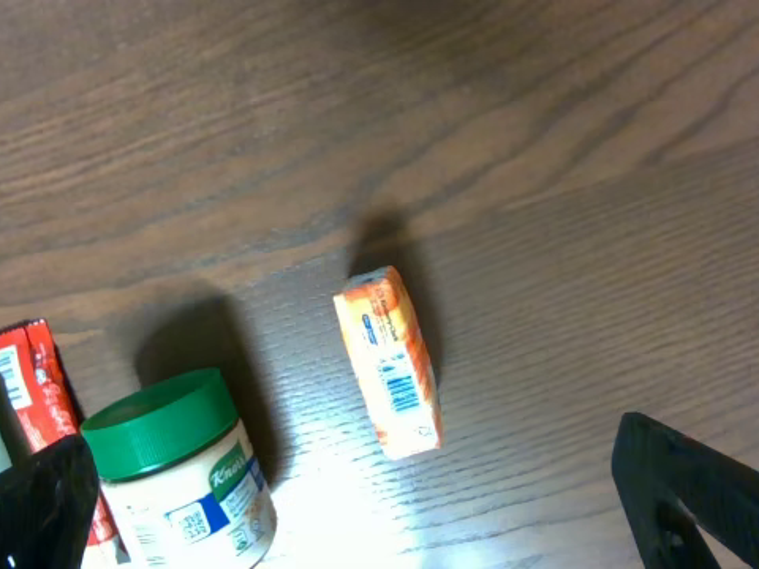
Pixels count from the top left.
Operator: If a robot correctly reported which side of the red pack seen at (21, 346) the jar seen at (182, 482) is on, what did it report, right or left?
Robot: right
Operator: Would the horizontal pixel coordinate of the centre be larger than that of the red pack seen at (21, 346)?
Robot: yes
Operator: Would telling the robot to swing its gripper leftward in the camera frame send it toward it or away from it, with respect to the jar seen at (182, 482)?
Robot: toward it
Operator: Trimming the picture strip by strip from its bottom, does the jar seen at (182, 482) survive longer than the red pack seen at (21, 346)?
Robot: no
